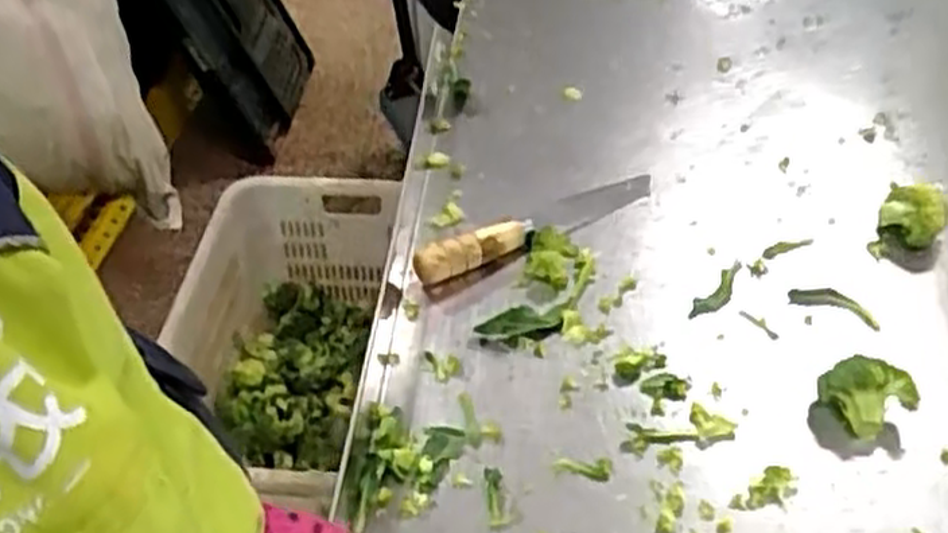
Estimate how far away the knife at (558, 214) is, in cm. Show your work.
Edges: (415, 270), (650, 191)
Physical size parallel to the image plane ≈ 18.4 cm
Size in the image = √((650 − 415)² + (270 − 191)²) = 248 px
Focal length ≈ 1010 px
Distance = focal length × physical size ÷ size in the image = 1010 × 18.4 ÷ 248 = 74.9 cm
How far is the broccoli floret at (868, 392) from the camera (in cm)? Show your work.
Edges: (838, 421), (908, 372)
Physical size parallel to the image plane ≈ 5.2 cm
Size in the image = √((908 − 838)² + (421 − 372)²) = 85 px
Distance = focal length × physical size ÷ size in the image = 1010 × 5.2 ÷ 85 = 61.8 cm
